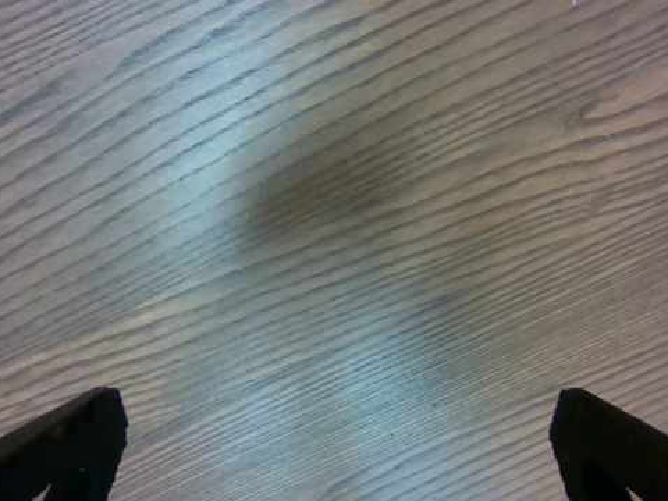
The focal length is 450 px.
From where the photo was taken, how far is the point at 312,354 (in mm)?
268

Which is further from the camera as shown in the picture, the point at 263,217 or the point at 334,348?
the point at 334,348

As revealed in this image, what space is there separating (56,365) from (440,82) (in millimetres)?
262

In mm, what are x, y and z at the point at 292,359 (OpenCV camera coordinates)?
(-24, 65, 267)

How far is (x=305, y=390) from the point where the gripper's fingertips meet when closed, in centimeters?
18.7

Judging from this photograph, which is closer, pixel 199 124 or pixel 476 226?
pixel 199 124

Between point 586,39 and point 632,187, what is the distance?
8.7 centimetres

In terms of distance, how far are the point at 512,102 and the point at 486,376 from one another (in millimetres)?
165

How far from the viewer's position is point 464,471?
1.002 feet

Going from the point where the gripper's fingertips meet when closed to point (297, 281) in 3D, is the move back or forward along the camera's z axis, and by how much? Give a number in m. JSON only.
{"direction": "forward", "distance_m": 0.159}

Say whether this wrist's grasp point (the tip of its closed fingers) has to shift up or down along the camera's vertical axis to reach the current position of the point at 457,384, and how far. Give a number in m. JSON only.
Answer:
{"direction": "down", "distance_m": 0.050}

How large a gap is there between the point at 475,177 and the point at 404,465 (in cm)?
19.2

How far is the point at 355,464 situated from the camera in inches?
11.58

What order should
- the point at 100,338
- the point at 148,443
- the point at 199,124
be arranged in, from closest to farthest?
the point at 199,124 < the point at 100,338 < the point at 148,443

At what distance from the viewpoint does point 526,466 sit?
310 mm

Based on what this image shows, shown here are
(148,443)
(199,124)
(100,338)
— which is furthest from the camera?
(148,443)

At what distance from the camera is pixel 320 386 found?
275 mm

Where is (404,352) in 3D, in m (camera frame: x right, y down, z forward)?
(0.042, 0.062, 0.274)

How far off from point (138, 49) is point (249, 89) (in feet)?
0.179

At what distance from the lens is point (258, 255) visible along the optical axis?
247 mm

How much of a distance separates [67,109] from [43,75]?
0.017 meters

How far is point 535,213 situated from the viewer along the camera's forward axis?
0.256m

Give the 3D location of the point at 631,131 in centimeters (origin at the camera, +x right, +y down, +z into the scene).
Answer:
(16.4, -6.6, 24.7)

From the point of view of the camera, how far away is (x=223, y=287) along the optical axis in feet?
0.821

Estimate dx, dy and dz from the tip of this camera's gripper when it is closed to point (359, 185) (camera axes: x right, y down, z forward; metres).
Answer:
(0.014, -0.069, 0.147)

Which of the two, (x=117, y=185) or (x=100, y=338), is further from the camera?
(x=100, y=338)

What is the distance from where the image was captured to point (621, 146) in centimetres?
24.9
